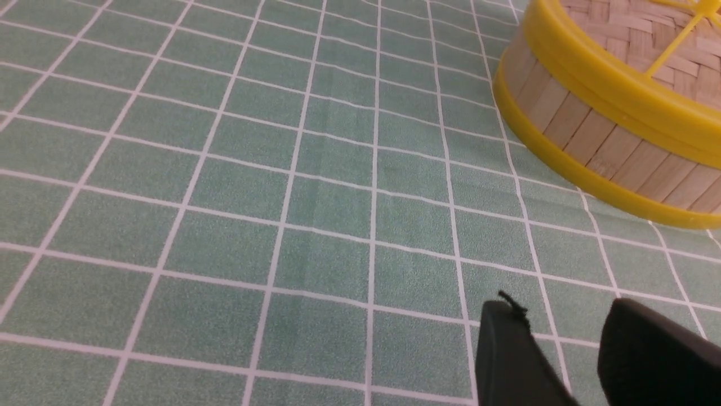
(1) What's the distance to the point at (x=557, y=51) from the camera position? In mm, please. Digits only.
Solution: 328
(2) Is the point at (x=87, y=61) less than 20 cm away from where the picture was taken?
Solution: No
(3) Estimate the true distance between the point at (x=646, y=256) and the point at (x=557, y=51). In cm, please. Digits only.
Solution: 14
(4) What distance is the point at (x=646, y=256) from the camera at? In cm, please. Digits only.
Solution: 32
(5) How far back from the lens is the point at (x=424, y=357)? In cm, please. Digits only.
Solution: 23
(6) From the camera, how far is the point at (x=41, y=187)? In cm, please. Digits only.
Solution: 24
